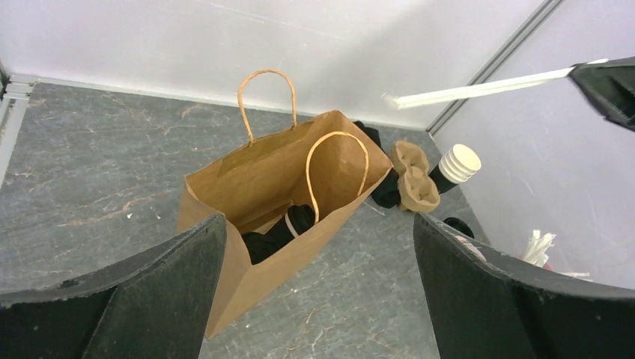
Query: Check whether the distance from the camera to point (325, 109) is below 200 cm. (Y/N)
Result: Y
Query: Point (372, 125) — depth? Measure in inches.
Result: About 41.5 in from the camera.
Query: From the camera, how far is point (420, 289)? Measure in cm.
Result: Looks like 74.6 cm.
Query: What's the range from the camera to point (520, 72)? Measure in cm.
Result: Estimated at 92.1 cm.
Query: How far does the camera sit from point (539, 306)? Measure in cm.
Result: 6.3 cm, roughly.
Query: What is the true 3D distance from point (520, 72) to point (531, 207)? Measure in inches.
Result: Looks like 15.3 in.
